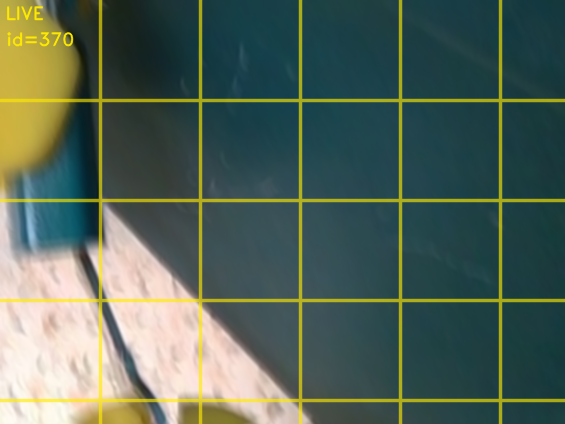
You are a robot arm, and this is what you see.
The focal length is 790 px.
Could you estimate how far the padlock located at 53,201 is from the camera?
8.4 centimetres.
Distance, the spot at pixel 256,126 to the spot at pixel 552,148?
3.5 centimetres.
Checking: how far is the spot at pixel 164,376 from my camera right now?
17.5 centimetres.
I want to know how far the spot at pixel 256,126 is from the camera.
9.2 centimetres.
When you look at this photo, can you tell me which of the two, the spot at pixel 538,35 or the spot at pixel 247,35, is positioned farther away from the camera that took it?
The spot at pixel 247,35.
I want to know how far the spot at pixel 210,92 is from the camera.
9.4 centimetres.
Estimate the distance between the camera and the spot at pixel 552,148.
6.6 centimetres.
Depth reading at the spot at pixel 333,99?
8.0 centimetres.
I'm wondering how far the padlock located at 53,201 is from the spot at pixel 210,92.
2.3 centimetres.
